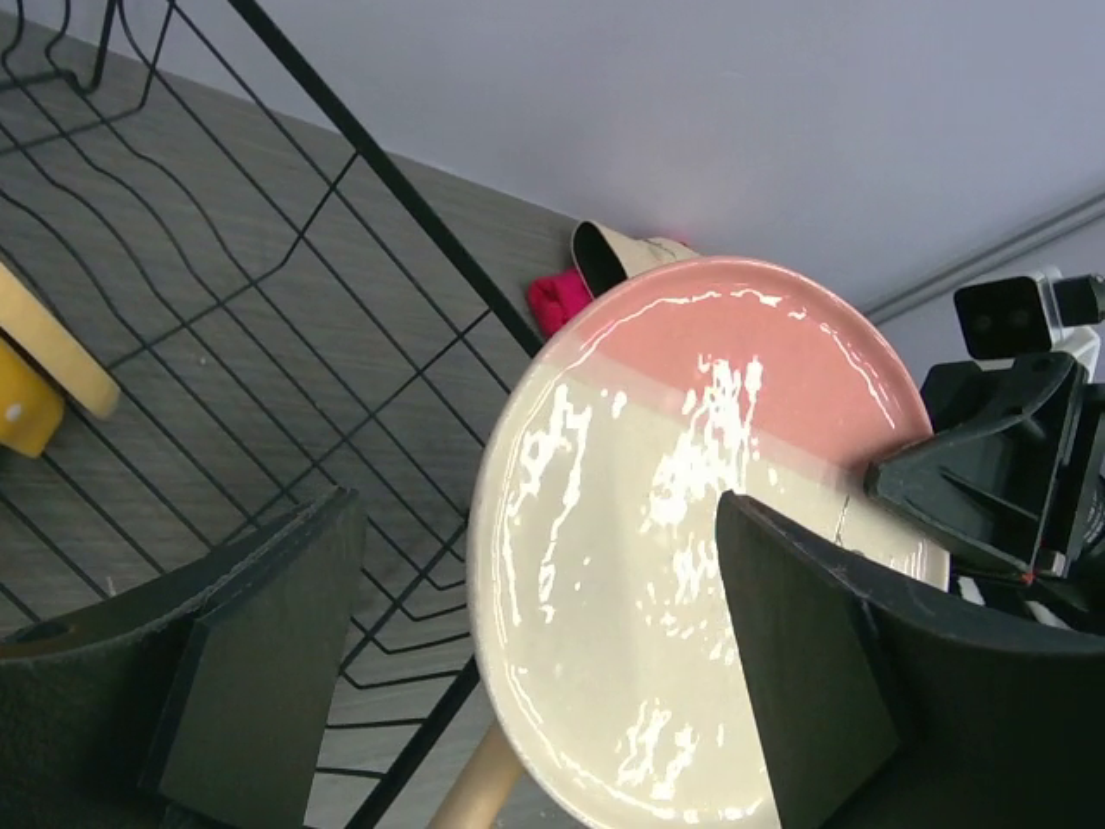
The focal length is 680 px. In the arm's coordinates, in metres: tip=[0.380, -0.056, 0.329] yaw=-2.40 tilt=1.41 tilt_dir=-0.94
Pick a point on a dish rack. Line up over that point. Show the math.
Dish rack: at (225, 251)
Where the gripper would land: (223, 674)
Error right in the image ~ -0.058 m
Error up in the image ~ 0.266 m
Image right, in the arm's axes = (cos(yaw), sin(yaw)) = (cos(-2.40), sin(-2.40)) = (-0.737, -0.675)
Image up, in the arm's axes = (-sin(yaw), cos(yaw)) = (0.675, -0.737)
Move = error right * image right + error up * image up = -0.058 * (-0.737, -0.675) + 0.266 * (0.675, -0.737) = (0.222, -0.157) m
Goal = tip + move = (0.380, -0.056) + (0.222, -0.157) = (0.602, -0.213) m
Length of the move = sqrt(0.222**2 + (-0.157)**2) = 0.272 m
Lined up to begin with (within 0.02 m)? 0.272 >= 0.02, so no
